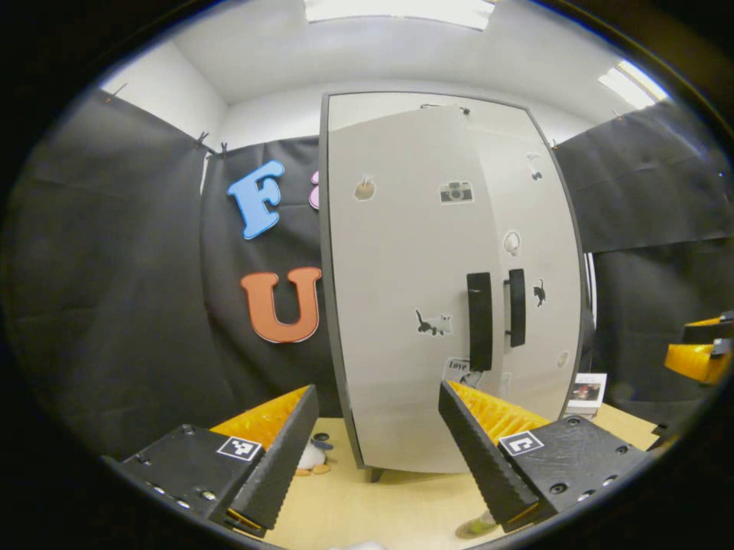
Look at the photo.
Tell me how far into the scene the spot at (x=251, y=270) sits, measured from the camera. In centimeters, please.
92.7 cm
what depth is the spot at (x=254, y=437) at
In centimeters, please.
7.5 cm
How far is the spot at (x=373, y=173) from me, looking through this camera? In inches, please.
14.7 in
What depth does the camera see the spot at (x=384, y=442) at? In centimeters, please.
37.9 cm
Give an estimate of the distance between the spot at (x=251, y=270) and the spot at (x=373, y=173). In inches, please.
29.7 in
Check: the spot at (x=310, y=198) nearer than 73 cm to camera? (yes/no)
no
